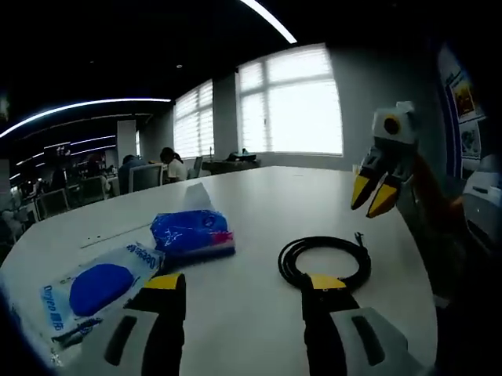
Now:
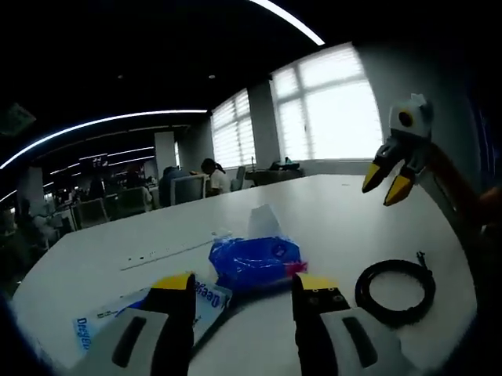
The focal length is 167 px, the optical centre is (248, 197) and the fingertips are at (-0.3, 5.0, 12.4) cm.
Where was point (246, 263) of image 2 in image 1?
[178, 231]
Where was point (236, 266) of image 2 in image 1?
[170, 233]
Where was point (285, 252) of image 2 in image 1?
[214, 223]
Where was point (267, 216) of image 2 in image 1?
[200, 193]
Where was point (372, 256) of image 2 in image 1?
[305, 234]
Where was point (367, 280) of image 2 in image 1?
[295, 253]
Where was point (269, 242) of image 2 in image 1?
[200, 215]
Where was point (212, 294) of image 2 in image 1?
[150, 256]
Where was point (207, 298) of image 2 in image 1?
[146, 261]
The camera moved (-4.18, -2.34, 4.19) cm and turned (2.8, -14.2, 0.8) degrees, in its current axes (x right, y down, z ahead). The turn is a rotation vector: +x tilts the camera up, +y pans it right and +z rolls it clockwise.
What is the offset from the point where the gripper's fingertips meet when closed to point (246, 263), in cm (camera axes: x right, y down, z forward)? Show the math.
Match in image 1: (178, 231)
Lens distortion: too large to triangulate
Depth ≈ 20.6 cm
Right of the camera ≈ -0.2 cm
Down from the camera ≈ 8.6 cm
From the fingertips = (right, down, depth) - fingertips = (-0.2, 8.6, 20.6) - (-0.3, 5.0, 12.4) = (0.1, 3.6, 8.2) cm
If I closed now, would that point be between the fingertips? no
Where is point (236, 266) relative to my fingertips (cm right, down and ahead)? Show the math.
Match in image 1: (170, 233)
Lens distortion: small
Corrected for the turn = (170, 233) rotated by (-2.8, 14.2, -0.8) degrees = (216, 239)
Disparity in y = 239 - 266 = -27 px
Pixels from centre = 239 - 197 = 42 px
Depth = (focal length * move down - pixels from centre * move ahead) / disparity = (167 * (-2.34) - 42 * 4.19) / (-27) = (-390.78 - 175.98) / (-27) = -566.76 / (-27) = 21.0 cm
Right of the camera ≈ -1.5 cm
Down from the camera ≈ 9.3 cm
From the fingertips = (right, down, depth) - fingertips = (-1.5, 9.3, 21.0) - (-0.3, 5.0, 12.4) = (-1.2, 4.3, 8.6) cm
If I closed now, would that point be between the fingertips? no
